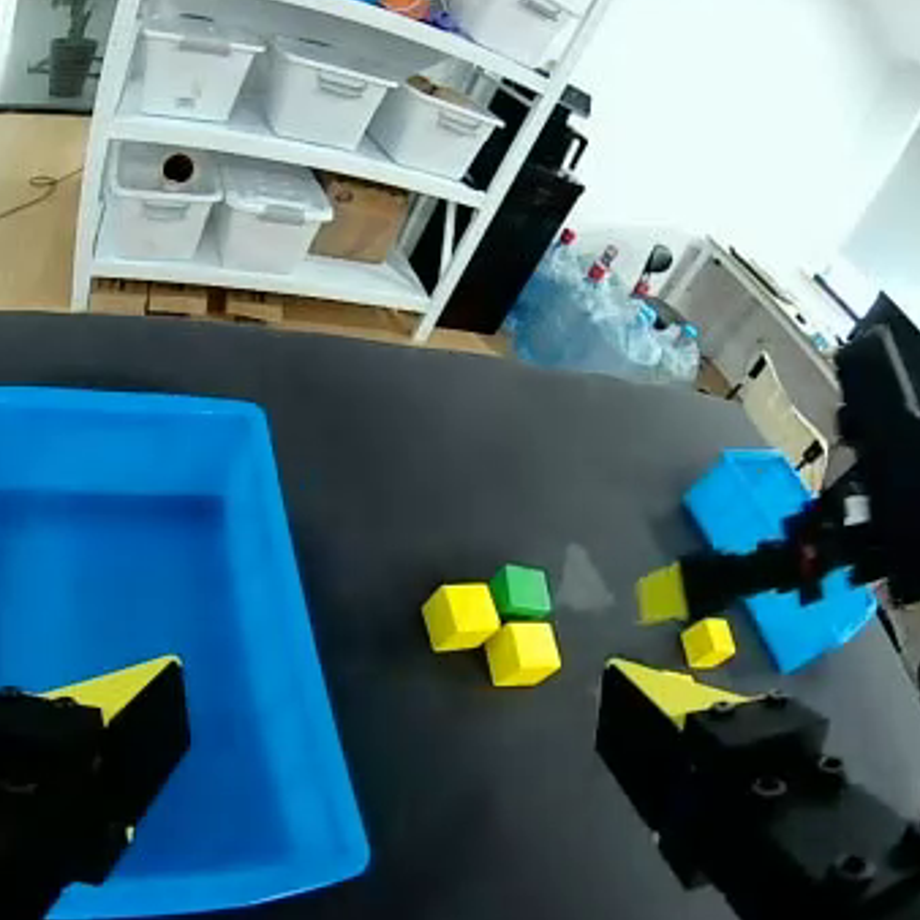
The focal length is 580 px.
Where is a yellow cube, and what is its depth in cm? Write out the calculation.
Location: (458, 611)
Endpoints: (425, 625), (494, 607)
Span in the image = sqrt((494 - 425)^2 + (625 - 607)^2) = 71 px
Actual span: about 4.1 cm
Distance from the camera = focal length * actual span / span in the image = 580 * 4.1 / 71 = 33.5 cm
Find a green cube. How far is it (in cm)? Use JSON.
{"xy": [518, 589], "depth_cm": 34.2}
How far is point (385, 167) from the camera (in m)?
1.347
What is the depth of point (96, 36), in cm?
168.5
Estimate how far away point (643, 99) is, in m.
1.845
